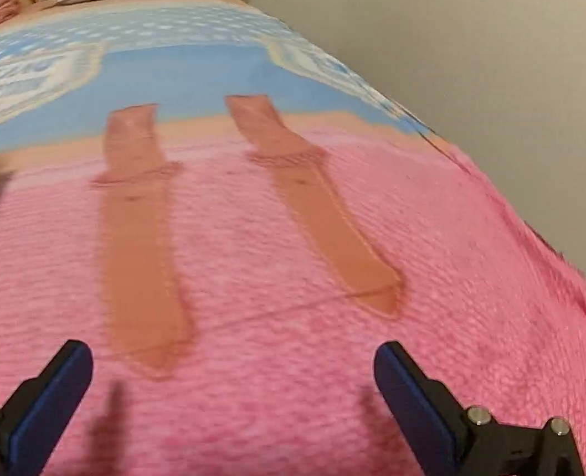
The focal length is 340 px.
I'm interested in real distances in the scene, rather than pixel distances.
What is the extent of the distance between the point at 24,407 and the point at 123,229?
14.4 cm

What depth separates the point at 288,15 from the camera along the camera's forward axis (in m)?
1.635

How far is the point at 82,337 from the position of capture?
5.15 inches

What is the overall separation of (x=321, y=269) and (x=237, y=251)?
48 millimetres

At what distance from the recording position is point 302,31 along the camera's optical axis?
1.727m

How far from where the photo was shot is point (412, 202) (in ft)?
0.871

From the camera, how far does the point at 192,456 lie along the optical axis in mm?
107

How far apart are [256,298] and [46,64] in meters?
0.525

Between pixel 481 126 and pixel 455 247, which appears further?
pixel 481 126

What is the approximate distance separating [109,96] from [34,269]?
250 mm

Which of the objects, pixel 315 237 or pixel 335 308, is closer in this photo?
pixel 335 308

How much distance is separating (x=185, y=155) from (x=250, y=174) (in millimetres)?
54

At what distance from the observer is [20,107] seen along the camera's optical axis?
0.925 ft

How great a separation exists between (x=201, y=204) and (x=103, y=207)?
65mm

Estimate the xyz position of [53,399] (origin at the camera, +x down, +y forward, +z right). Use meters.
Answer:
(0.041, 0.062, -0.058)

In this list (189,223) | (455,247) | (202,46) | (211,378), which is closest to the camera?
(211,378)

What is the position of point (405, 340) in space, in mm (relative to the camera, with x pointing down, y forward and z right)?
(53, 167, 61)

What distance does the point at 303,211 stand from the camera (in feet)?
0.731

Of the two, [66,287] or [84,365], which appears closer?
[84,365]

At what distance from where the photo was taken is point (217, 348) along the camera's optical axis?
0.144 meters

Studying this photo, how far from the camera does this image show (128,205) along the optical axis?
0.648 ft

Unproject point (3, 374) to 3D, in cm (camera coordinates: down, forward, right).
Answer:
(6.5, 10.5, -13.2)

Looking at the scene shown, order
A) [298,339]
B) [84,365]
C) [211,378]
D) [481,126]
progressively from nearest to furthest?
[84,365], [211,378], [298,339], [481,126]
